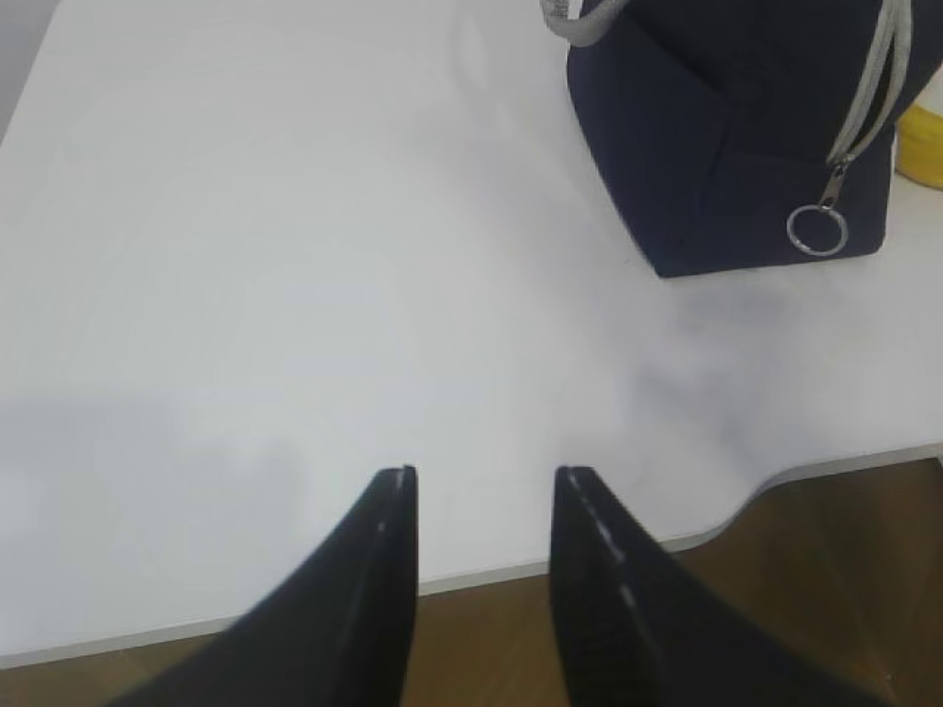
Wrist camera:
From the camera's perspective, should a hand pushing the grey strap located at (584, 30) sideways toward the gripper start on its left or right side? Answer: right
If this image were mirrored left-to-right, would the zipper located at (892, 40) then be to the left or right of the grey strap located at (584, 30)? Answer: left
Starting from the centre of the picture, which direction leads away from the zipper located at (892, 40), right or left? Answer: left
